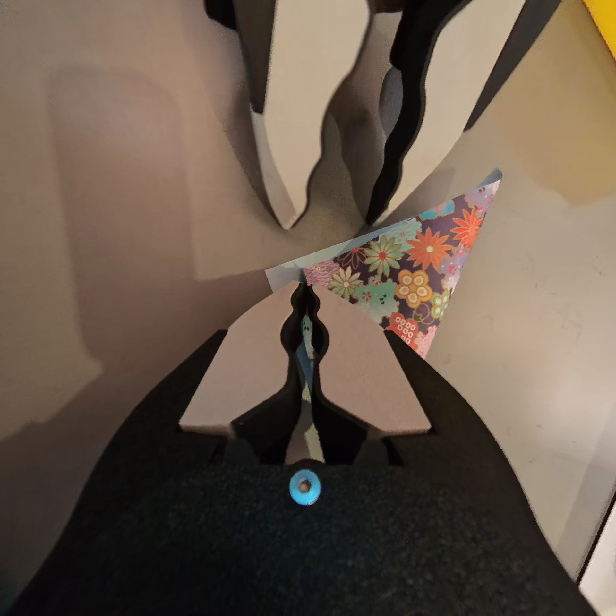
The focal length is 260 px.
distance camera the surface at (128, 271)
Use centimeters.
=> 11.9 centimeters
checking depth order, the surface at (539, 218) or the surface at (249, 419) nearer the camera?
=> the surface at (249, 419)
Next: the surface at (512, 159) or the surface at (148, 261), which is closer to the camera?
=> the surface at (148, 261)
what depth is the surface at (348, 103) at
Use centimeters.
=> 14.3 centimeters
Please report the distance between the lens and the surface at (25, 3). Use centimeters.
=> 10.0 centimeters
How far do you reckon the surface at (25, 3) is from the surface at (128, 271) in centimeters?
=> 10.6 centimeters
